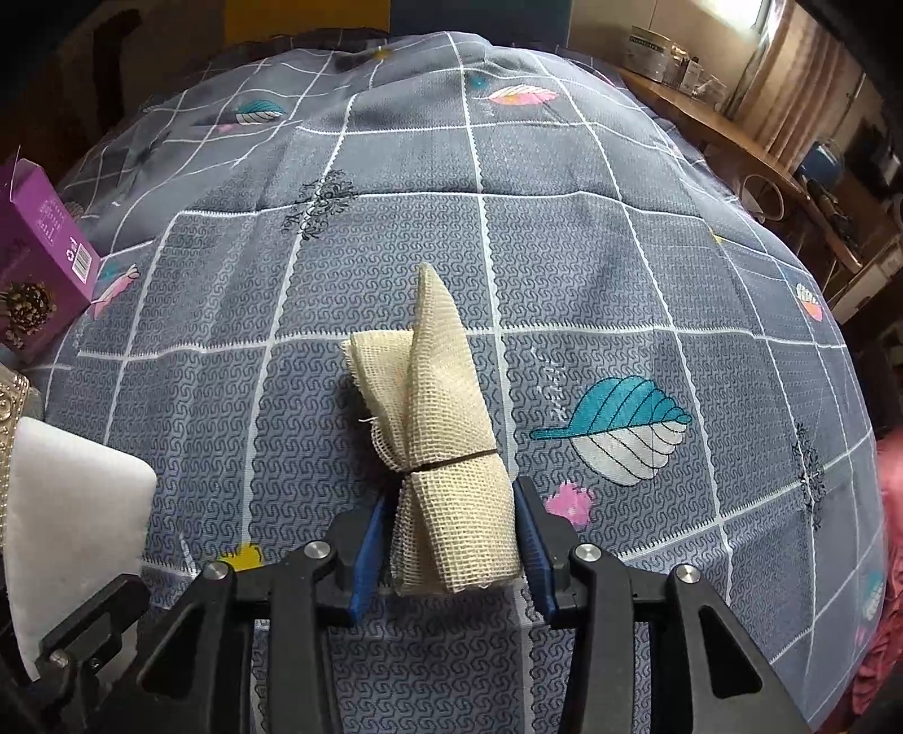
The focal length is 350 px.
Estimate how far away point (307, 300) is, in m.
0.16
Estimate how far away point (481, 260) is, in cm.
17.4
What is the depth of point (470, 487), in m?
0.10
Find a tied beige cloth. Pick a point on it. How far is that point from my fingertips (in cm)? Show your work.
Where the fingertips would meet: at (451, 490), depth ≈ 12.9 cm
Tied beige cloth: at (452, 536), depth ≈ 8.7 cm
Forward = object depth − fingertip depth = 8.7 − 12.9 = -4.2 cm
Right of the fingertips ≈ 0.0 cm
Down from the fingertips ≈ 0.1 cm
Total distance = √(forward² + right² + down²) = √((-4.2)² + 0.0² + 0.1²) = 4.2 cm
